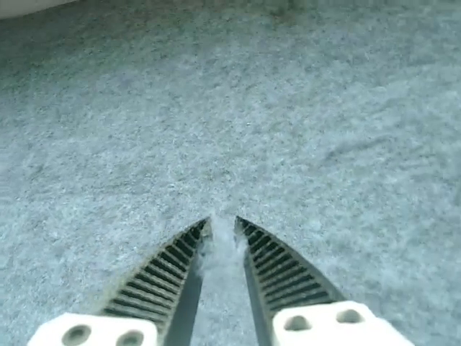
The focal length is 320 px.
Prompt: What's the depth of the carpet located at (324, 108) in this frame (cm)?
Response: Its depth is about 21.9 centimeters.

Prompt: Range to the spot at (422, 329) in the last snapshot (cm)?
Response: 14.1 centimeters, roughly.

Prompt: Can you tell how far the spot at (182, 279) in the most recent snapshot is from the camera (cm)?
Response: That's 9.7 centimeters.

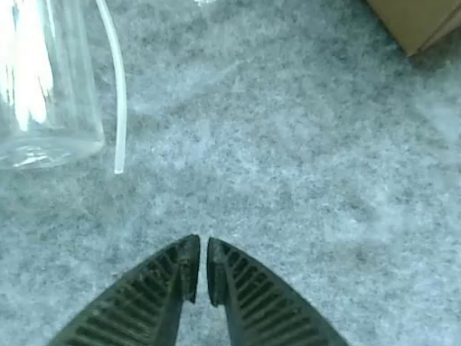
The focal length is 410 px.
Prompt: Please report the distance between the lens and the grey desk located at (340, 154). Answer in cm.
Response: I'd say 14.2 centimeters.

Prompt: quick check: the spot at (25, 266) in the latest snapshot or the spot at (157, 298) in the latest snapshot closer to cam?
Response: The spot at (157, 298) in the latest snapshot, by the look of it.

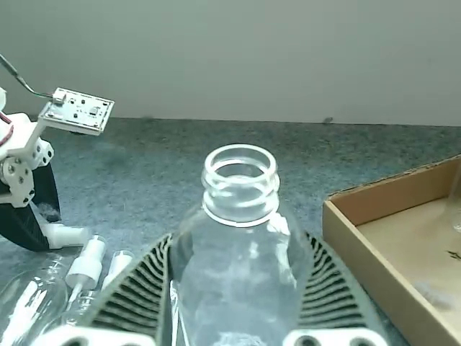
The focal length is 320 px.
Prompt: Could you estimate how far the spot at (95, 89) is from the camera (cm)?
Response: It's about 51.0 centimeters away.

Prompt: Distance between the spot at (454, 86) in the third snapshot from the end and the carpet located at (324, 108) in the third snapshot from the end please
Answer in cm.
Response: Best guess: 7.8 centimeters.

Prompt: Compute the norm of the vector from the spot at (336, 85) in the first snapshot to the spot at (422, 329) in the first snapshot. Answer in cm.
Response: roughly 15.5 centimeters

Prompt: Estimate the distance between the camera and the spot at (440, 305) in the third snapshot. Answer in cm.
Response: The camera is 22.0 centimeters from the spot at (440, 305) in the third snapshot.

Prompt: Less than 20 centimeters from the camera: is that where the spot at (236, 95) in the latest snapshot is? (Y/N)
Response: N

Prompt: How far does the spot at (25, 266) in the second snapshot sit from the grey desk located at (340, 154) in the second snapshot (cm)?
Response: Roughly 11.4 centimeters in a straight line.

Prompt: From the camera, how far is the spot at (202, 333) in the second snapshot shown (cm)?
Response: About 13.4 centimeters from the camera.

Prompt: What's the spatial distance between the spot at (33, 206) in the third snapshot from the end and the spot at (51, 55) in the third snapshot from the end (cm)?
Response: Best guess: 20.0 centimeters.

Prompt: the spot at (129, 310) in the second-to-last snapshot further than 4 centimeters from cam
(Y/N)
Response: Y

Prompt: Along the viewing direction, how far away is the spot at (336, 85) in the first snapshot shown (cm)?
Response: Roughly 22.7 centimeters.

